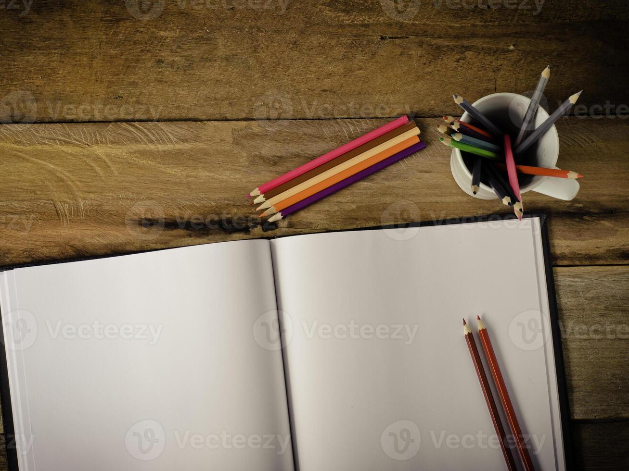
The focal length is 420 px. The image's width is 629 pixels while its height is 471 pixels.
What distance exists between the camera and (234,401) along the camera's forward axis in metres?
0.53

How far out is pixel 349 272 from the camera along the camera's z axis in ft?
1.84

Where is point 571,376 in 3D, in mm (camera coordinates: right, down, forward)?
(357, 196, 592)

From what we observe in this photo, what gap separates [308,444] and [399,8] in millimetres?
624

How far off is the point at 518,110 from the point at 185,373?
53cm

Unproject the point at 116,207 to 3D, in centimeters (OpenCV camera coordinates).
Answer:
(-28, -4, 58)

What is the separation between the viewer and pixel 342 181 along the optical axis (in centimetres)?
58

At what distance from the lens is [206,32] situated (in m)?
0.60

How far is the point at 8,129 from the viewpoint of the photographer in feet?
1.91

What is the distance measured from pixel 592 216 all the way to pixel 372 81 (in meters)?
0.36

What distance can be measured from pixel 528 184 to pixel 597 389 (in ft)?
1.06

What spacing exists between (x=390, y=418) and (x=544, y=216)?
35 centimetres

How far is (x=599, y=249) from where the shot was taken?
60cm

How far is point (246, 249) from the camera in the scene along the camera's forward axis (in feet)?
1.76

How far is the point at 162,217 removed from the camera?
1.91ft

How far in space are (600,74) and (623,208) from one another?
0.20 meters

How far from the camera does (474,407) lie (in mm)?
568

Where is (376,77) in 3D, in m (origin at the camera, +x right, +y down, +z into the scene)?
(0.09, -0.23, 0.61)
